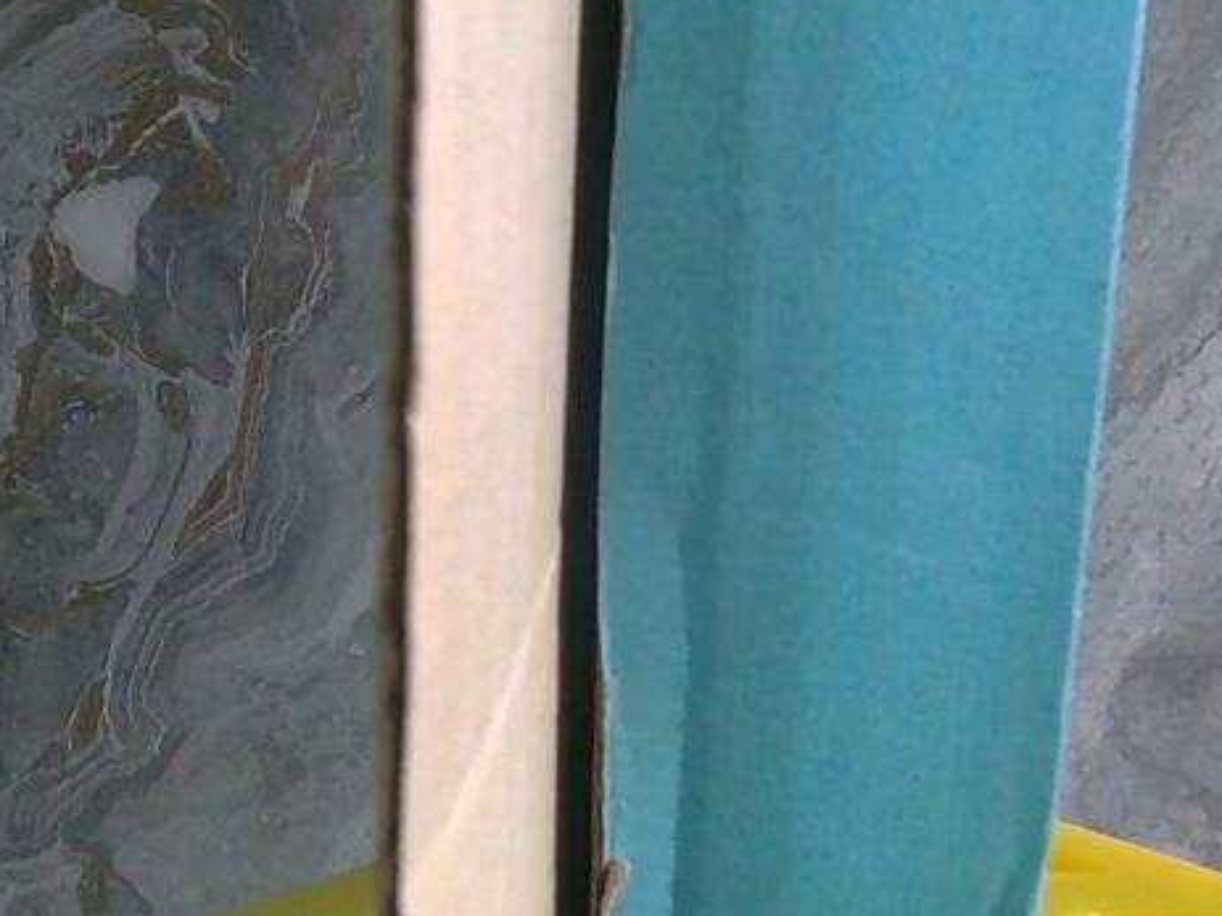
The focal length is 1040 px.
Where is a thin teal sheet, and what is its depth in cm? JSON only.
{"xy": [882, 32], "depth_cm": 5.3}
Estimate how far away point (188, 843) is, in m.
0.206
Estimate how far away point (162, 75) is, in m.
0.183
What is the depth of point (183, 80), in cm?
18.3
